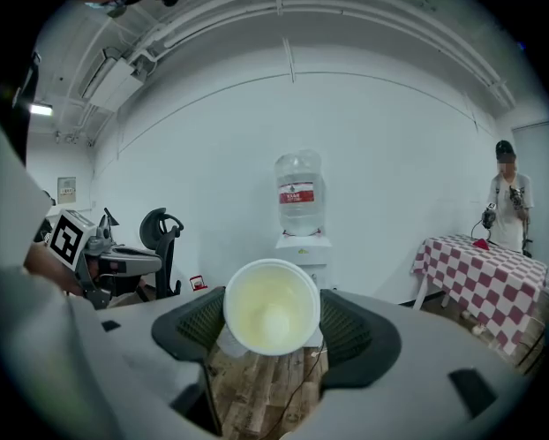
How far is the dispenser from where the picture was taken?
25.3 inches
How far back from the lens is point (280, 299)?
3.8 inches
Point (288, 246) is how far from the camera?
25.8 inches
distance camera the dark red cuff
no dark red cuff in view
